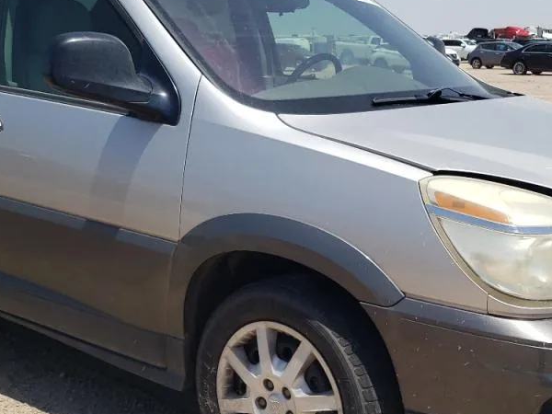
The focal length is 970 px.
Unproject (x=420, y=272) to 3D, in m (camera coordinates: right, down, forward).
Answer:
(0.43, 0.20, 2.88)

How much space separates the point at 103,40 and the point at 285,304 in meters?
1.14

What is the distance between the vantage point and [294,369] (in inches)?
126

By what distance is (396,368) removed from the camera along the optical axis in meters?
2.97

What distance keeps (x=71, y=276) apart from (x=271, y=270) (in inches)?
35.1

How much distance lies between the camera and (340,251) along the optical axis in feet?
9.88

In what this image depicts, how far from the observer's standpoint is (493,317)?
277 cm

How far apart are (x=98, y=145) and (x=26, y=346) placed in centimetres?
181

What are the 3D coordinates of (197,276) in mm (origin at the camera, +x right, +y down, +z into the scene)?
(-280, 248, 3437)

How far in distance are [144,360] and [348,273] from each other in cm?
107

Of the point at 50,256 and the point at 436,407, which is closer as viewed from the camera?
the point at 436,407

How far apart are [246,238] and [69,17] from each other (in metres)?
1.37

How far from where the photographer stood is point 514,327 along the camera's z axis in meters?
2.75

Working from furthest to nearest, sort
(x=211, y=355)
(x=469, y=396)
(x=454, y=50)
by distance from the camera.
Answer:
(x=454, y=50), (x=211, y=355), (x=469, y=396)

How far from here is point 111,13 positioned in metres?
3.80

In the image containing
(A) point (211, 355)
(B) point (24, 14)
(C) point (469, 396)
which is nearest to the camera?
(C) point (469, 396)

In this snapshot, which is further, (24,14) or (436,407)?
(24,14)

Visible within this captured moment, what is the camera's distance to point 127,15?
3.72 m

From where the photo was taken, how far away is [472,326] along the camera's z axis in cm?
279

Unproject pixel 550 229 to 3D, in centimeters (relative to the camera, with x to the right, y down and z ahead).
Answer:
(80, 7, 281)

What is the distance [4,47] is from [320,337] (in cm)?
202

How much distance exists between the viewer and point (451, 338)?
2.83 metres
